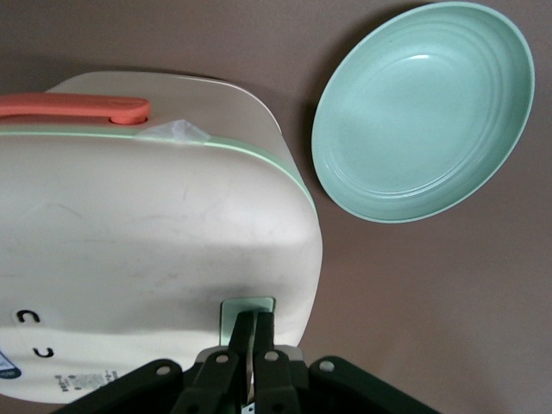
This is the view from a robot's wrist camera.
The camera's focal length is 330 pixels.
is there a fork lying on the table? no, there's no fork in view.
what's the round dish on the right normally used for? it's normally used for serving or holding food.
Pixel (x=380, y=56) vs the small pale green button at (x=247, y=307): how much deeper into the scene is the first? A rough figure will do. Roughly 11 centimeters
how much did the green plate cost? can't tell from the photo.
